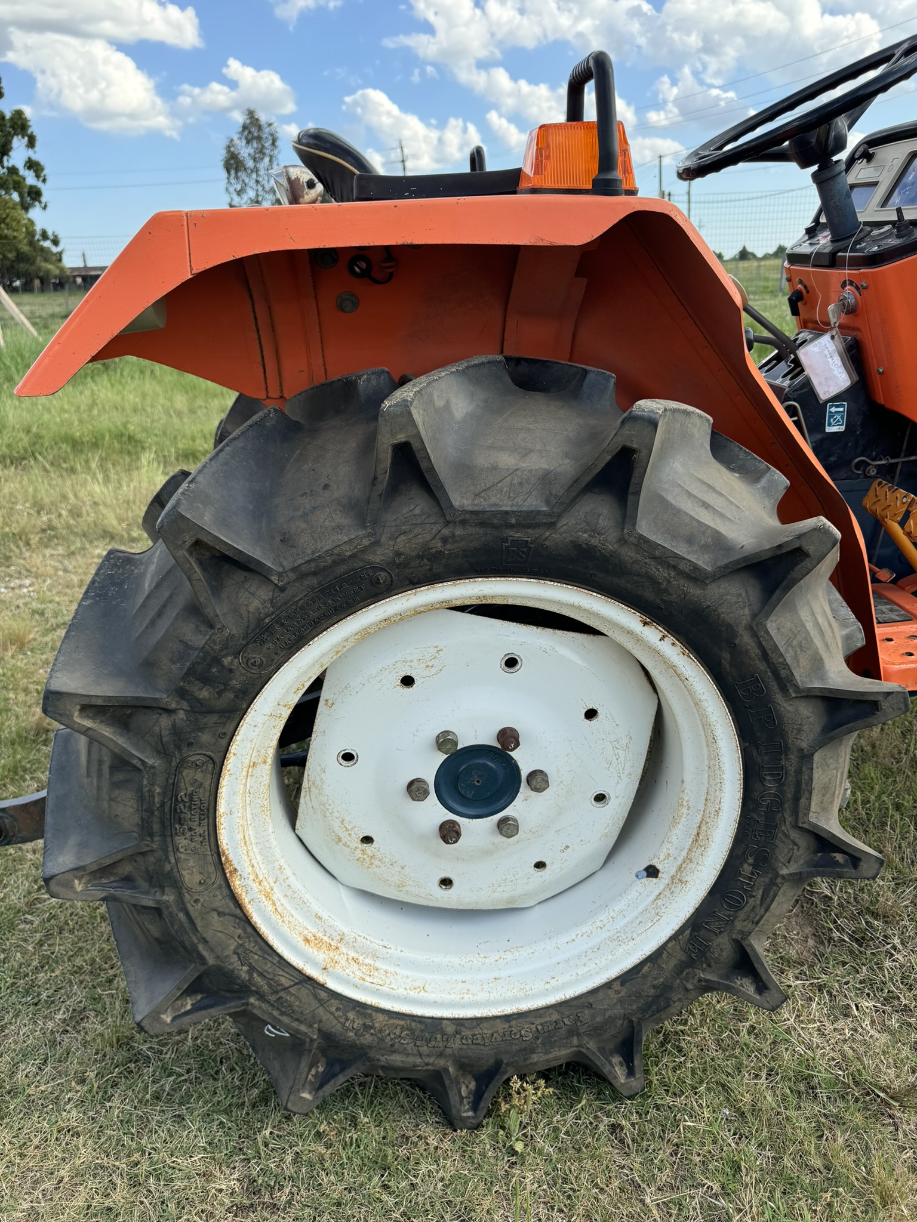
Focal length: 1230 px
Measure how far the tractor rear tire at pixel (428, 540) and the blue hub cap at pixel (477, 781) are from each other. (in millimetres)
About 389 mm.

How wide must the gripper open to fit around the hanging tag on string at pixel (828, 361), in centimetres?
8.3 cm or so.

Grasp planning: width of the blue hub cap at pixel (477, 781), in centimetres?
About 11.6 cm.

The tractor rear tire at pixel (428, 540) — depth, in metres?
Around 1.377 m.

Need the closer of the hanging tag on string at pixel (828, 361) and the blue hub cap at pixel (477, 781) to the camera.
The blue hub cap is nearer.

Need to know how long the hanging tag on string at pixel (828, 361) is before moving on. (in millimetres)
Best guess, 151 mm.

